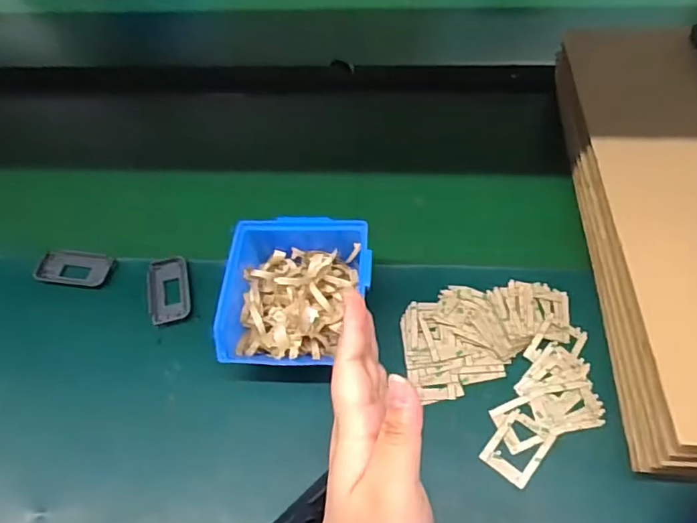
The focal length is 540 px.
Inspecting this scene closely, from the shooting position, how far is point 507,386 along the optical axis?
0.446 m

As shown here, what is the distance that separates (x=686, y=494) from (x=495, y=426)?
0.148m

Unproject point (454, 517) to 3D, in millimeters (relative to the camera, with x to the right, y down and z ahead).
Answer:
(80, 192, 386)

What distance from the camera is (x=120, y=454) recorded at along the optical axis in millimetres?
431

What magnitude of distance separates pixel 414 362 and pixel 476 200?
219 mm

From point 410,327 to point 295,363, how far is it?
11.0 centimetres

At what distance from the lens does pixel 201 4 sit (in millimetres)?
928

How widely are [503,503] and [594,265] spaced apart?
249 millimetres

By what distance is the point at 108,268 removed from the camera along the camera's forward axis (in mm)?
550

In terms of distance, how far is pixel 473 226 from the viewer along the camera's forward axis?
1.876 feet

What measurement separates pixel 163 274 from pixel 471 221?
0.323m

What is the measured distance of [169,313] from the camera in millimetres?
510

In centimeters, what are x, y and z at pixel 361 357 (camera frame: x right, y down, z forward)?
(0.9, 5.6, 30.0)

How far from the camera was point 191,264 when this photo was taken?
0.538 meters

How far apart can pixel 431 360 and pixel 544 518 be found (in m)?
0.151

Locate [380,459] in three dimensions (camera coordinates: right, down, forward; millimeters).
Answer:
(16, 96, 252)

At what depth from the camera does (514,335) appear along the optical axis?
465mm

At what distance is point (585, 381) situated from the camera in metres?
0.443
